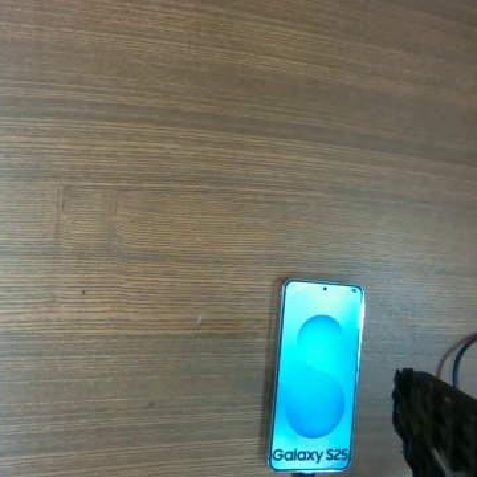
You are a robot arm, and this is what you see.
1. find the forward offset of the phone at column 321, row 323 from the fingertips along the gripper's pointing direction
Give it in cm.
20 centimetres
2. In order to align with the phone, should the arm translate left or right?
right
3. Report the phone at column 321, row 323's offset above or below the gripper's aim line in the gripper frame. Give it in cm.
down 13 centimetres
